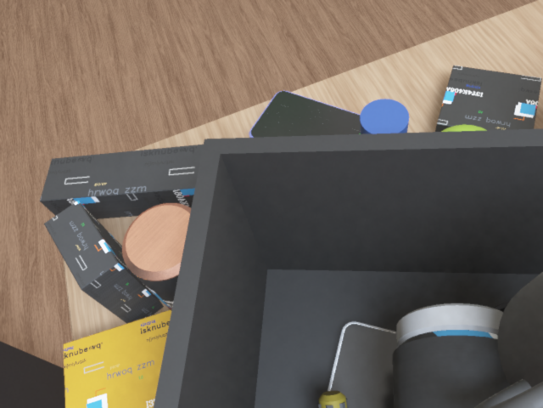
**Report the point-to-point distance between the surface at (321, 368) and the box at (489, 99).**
28.0 cm

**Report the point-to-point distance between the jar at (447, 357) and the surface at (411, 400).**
2.9 cm

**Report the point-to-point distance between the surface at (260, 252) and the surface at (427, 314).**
15.2 cm

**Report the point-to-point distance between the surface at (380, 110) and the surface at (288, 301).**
17.6 cm

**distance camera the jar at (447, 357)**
25.1 cm

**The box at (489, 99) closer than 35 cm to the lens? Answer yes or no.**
no

